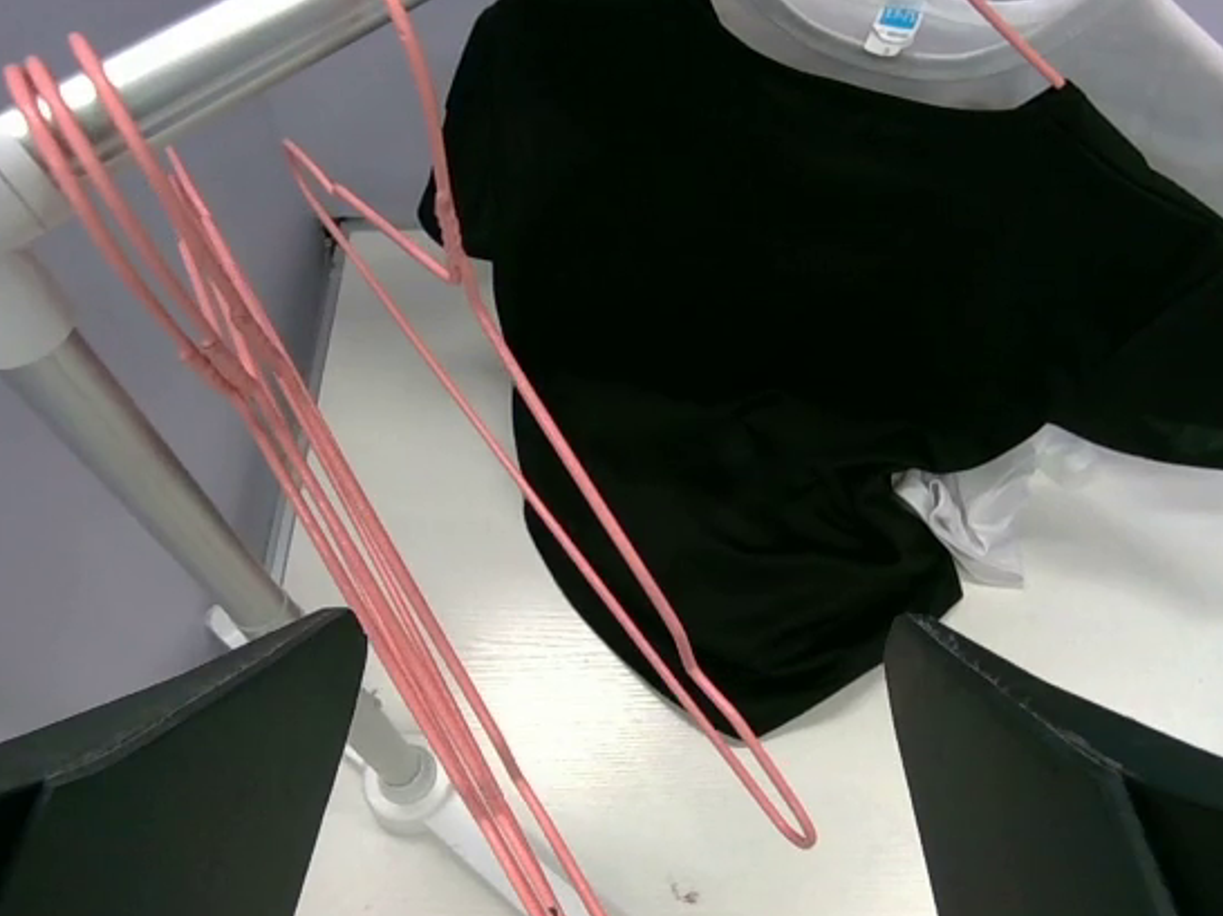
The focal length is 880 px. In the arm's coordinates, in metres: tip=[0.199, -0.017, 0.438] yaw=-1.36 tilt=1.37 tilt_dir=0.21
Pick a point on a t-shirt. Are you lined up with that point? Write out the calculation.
T-shirt: at (733, 240)
Going straight down, the gripper lands at: (645, 891)
Gap right in the image ≈ 0.051 m
Gap up in the image ≈ 0.337 m
Image right, in the arm's axes = (cos(yaw), sin(yaw)) = (cos(-1.36), sin(-1.36)) = (0.209, -0.978)
Image up, in the arm's axes = (-sin(yaw), cos(yaw)) = (0.978, 0.209)
Move = gap right × image right + gap up × image up = 0.051 × (0.209, -0.978) + 0.337 × (0.978, 0.209) = (0.340, 0.021) m
New position = tip + move = (0.199, -0.017) + (0.340, 0.021) = (0.539, 0.004) m
Distance to move = √(0.340² + 0.021²) = 0.341 m
Lined up (within 0.02 m)? 0.341 ≥ 0.02, so no
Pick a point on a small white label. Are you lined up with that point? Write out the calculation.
Small white label: at (897, 21)
Going straight down, the gripper lands at: (645, 891)
Gap right in the image ≈ 0.133 m
Gap up in the image ≈ 0.401 m
Image right, in the arm's axes = (cos(yaw), sin(yaw)) = (cos(-1.36), sin(-1.36)) = (0.209, -0.978)
Image up, in the arm's axes = (-sin(yaw), cos(yaw)) = (0.978, 0.209)
Move = gap right × image right + gap up × image up = 0.133 × (0.209, -0.978) + 0.401 × (0.978, 0.209) = (0.420, -0.046) m
New position = tip + move = (0.199, -0.017) + (0.420, -0.046) = (0.619, -0.063) m
Distance to move = √(0.420² + (-0.046)²) = 0.423 m
Lined up (within 0.02 m)? 0.423 ≥ 0.02, so no
